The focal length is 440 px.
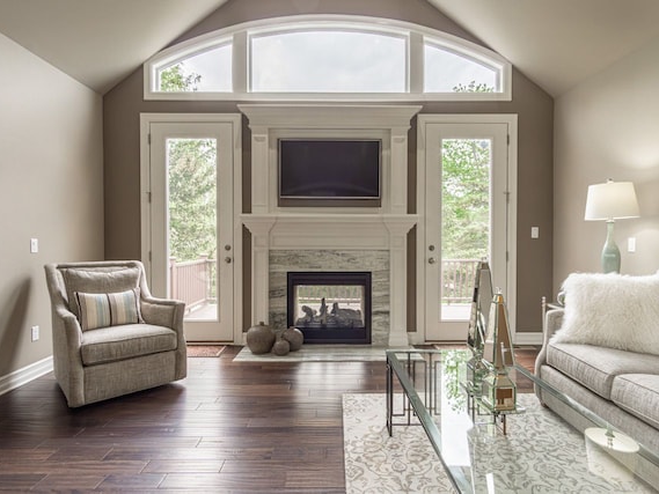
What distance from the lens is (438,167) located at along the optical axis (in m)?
4.68

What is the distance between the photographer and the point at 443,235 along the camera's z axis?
4.70m

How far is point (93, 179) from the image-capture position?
4.47 meters

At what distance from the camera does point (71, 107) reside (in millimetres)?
4089

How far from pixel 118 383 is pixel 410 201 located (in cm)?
320

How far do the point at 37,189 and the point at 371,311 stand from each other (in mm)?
3265

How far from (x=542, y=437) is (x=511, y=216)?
3391mm

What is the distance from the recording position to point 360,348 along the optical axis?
178 inches

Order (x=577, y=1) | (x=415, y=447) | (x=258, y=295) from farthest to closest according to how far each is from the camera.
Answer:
(x=258, y=295)
(x=577, y=1)
(x=415, y=447)

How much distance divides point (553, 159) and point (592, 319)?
257 centimetres

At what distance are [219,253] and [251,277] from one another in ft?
1.43

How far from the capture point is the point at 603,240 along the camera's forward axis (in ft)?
12.7

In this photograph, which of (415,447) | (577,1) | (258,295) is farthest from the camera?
(258,295)

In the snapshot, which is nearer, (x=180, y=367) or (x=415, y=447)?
(x=415, y=447)

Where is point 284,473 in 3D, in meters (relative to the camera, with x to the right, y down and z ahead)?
(-0.22, 1.11, 2.14)

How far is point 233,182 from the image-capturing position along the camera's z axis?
4669 mm

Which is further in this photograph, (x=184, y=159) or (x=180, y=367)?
(x=184, y=159)

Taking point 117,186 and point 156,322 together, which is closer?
point 156,322

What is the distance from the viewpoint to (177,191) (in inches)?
185

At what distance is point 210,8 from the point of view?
4558 millimetres

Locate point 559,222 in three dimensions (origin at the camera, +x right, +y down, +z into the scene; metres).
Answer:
(2.39, -0.25, 4.56)

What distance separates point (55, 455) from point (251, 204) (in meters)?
2.84

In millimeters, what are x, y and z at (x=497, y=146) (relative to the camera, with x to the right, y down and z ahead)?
(1786, -1072, 4669)
